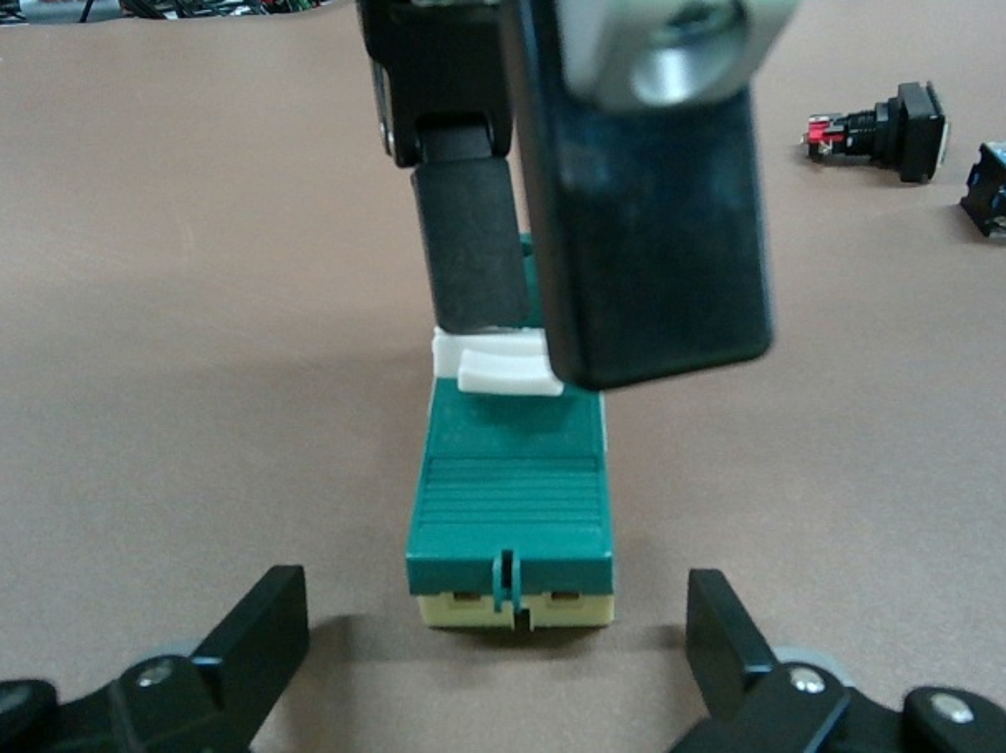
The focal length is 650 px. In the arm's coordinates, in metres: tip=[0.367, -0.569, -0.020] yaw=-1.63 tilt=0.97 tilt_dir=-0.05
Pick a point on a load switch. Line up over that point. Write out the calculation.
Load switch: pixel (512, 488)
Going straight down, the gripper lands at: (496, 605)
Offset right in the image ≈ 0.007 m
Offset up in the image ≈ 0.006 m
Image right, in the arm's axes = (cos(yaw), sin(yaw)) = (cos(-1.63), sin(-1.63)) = (-0.059, -0.998)
Image up, in the arm's axes = (-sin(yaw), cos(yaw)) = (0.998, -0.059)
Move = offset right × image right + offset up × image up = 0.007 × (-0.059, -0.998) + 0.006 × (0.998, -0.059) = (0.006, -0.007) m
New position = tip + move = (0.367, -0.569) + (0.006, -0.007) = (0.373, -0.576) m
Distance to move = √(0.006² + (-0.007)²) = 0.009 m
Lined up before moving (within 0.02 m)? 0.009 < 0.02, so yes
